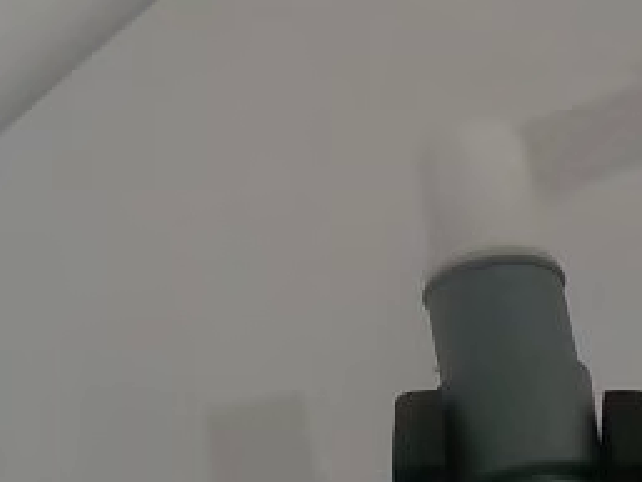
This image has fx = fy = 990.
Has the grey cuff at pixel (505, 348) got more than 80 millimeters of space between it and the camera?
yes
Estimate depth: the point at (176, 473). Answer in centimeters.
That's 27.5 centimeters.
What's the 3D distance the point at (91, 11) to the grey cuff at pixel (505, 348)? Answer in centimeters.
Roughly 27.7 centimeters.
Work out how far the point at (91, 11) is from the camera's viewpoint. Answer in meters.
Roughly 0.388 meters.
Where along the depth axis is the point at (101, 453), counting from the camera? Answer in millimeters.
Depth: 285 millimeters.
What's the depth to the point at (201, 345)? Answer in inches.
Approximately 11.8 inches.
